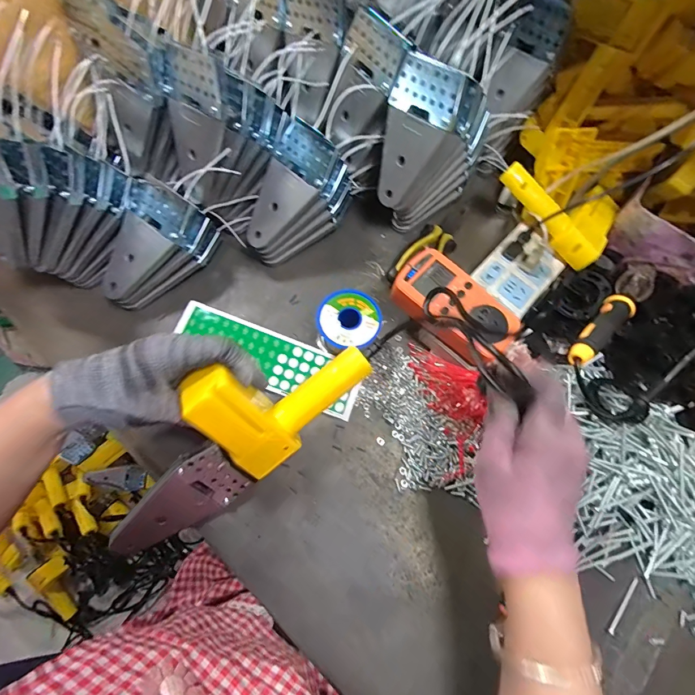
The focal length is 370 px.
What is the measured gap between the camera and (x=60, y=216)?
14.20 inches

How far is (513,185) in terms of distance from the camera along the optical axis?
1.424 ft

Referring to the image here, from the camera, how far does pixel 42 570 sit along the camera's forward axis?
0.943m

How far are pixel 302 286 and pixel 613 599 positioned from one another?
0.455 metres

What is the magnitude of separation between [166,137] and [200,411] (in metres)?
0.315

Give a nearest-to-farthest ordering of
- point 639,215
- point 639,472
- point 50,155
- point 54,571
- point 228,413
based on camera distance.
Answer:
point 228,413 → point 50,155 → point 639,472 → point 639,215 → point 54,571

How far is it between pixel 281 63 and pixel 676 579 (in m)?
0.660

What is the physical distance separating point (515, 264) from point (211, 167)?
357mm

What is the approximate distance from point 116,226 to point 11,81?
14.0 centimetres

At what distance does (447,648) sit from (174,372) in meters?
0.339

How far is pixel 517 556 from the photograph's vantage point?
0.800ft

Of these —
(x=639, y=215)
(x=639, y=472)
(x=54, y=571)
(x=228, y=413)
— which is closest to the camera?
(x=228, y=413)

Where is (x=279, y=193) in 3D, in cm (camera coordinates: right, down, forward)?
(-7.5, -17.1, 40.6)

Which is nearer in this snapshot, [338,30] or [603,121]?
[338,30]

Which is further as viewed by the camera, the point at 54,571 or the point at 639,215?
the point at 54,571

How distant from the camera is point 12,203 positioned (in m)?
0.322

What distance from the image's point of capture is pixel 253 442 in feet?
1.024

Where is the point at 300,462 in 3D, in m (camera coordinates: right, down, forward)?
(-0.048, 0.118, 0.375)

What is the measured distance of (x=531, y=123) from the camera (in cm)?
47.2

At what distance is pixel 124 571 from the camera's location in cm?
101.7

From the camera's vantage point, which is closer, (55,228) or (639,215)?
(55,228)

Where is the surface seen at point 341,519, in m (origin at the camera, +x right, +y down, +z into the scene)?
(-0.006, 0.171, 0.363)

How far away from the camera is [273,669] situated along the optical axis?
0.893 ft
